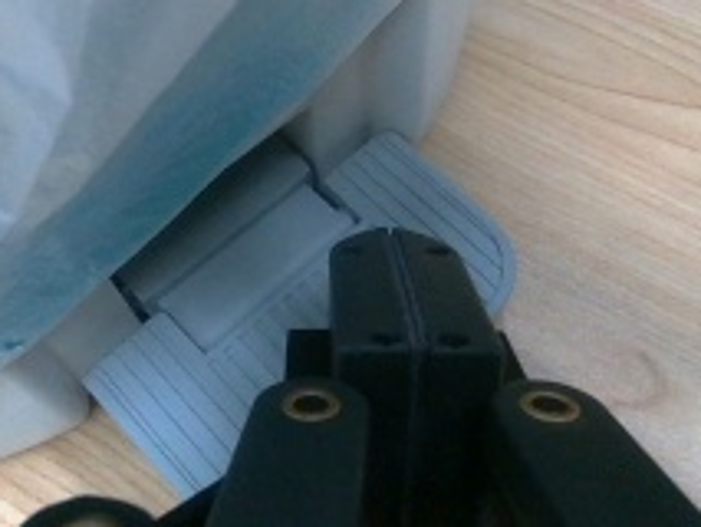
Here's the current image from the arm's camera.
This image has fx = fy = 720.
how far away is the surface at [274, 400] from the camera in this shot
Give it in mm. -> 74 mm
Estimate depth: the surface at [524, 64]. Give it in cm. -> 15.7 cm
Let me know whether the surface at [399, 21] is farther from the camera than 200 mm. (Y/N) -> N
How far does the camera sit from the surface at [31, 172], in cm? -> 4.9 cm
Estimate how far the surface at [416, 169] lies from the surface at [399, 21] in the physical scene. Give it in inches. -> 0.9 in
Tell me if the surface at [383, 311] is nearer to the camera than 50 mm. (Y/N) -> N
